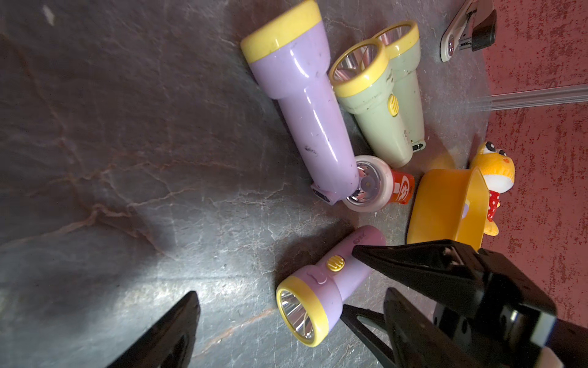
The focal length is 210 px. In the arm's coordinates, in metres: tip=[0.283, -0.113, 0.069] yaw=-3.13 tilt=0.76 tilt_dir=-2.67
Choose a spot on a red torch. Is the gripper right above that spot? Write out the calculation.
Red torch: at (375, 185)
Where the gripper would land: (235, 251)
Gap right in the picture ≈ 0.107 m
Gap up in the picture ≈ 0.036 m
Picture right, in the arm's axes = (cos(yaw), sin(yaw)) = (cos(-3.13), sin(-3.13)) = (-1.000, -0.012)
Picture up, in the arm's axes = (-sin(yaw), cos(yaw)) = (0.012, -1.000)
Move = gap right * picture right + gap up * picture up = 0.107 * (-1.000, -0.012) + 0.036 * (0.012, -1.000) = (-0.107, -0.037) m
Target = tip + move = (0.283, -0.113) + (-0.107, -0.037) = (0.176, -0.150) m
Distance to move = sqrt((-0.107)^2 + (-0.037)^2) = 0.113 m
Lined up (within 0.02 m)? 0.113 >= 0.02, so no
